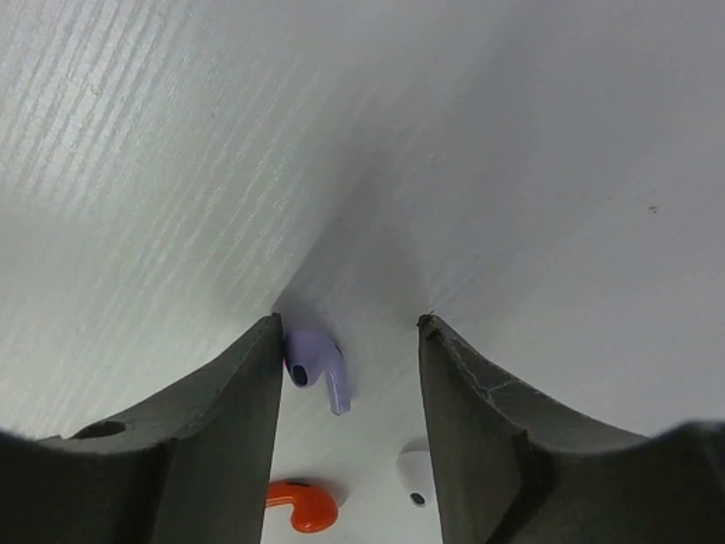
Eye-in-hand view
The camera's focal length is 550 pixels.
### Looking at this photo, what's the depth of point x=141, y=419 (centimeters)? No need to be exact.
Its depth is about 8 centimeters.

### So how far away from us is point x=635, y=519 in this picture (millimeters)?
It's 42 millimeters away.

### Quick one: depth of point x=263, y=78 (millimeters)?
Maybe 123 millimeters.

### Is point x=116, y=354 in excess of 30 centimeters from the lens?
No.

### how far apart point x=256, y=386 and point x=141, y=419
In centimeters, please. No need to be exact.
Close to 3 centimeters.

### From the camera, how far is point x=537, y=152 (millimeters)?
It's 135 millimeters away.

